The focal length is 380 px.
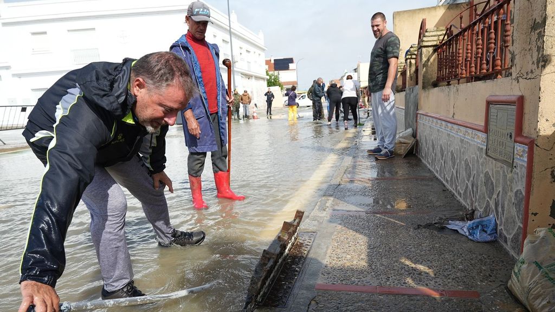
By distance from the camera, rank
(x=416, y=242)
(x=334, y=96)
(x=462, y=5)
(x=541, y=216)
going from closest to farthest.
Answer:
(x=541, y=216) → (x=416, y=242) → (x=462, y=5) → (x=334, y=96)

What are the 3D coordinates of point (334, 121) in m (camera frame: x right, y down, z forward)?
(2.50, -1.54, 16.91)

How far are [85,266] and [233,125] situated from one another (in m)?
15.4

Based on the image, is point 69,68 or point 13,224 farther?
point 69,68

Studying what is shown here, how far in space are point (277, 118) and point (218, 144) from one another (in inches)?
707

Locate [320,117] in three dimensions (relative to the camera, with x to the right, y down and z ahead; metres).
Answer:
(1.94, -1.74, 17.47)

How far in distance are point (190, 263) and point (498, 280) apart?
1.98 meters

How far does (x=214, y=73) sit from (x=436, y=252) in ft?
9.09

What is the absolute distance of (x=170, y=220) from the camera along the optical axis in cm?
379

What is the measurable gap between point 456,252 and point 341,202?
4.58ft

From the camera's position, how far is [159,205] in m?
2.89

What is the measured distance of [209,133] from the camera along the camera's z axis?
3.96m

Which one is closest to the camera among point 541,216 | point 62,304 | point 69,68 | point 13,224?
point 62,304

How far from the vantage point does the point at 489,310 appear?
1895 millimetres

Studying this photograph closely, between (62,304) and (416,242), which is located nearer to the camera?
(62,304)

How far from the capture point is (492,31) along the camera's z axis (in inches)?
121

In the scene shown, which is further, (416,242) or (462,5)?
(462,5)

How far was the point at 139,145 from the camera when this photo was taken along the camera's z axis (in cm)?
244

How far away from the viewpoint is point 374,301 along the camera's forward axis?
2033 mm

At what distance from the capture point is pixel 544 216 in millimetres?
2164

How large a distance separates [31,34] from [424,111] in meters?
33.8

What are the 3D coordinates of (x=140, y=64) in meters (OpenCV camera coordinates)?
(-0.70, -0.47, 1.96)

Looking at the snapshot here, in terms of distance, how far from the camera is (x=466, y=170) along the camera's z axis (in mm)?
3482
